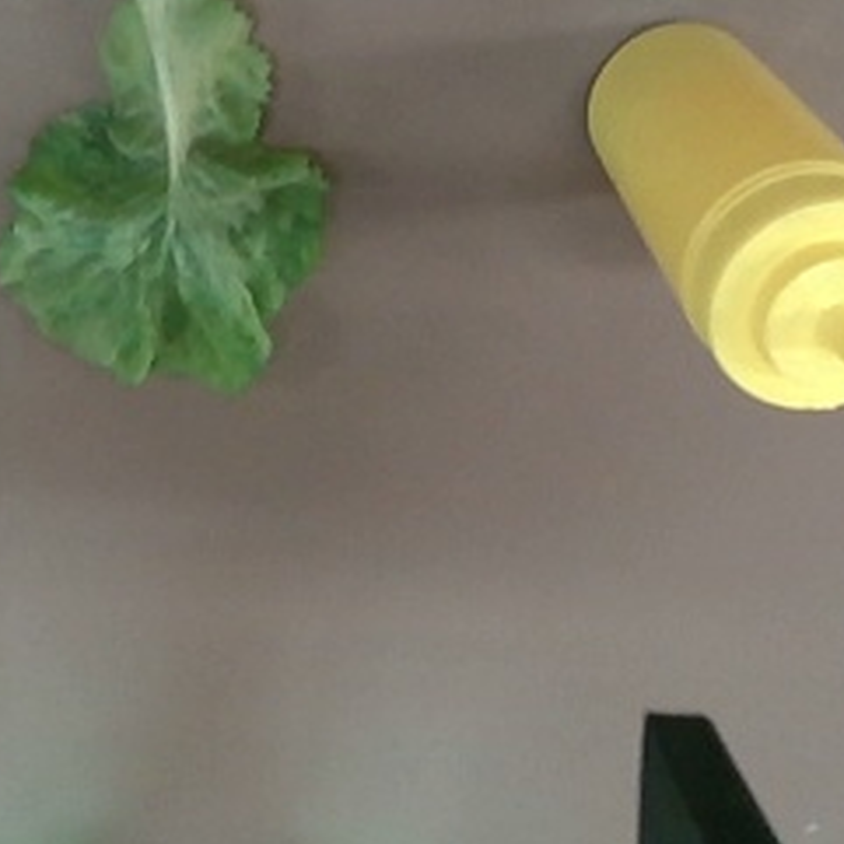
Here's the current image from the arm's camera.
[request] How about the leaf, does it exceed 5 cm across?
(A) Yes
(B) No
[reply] (A)
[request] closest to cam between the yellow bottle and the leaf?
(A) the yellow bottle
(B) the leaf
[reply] (A)
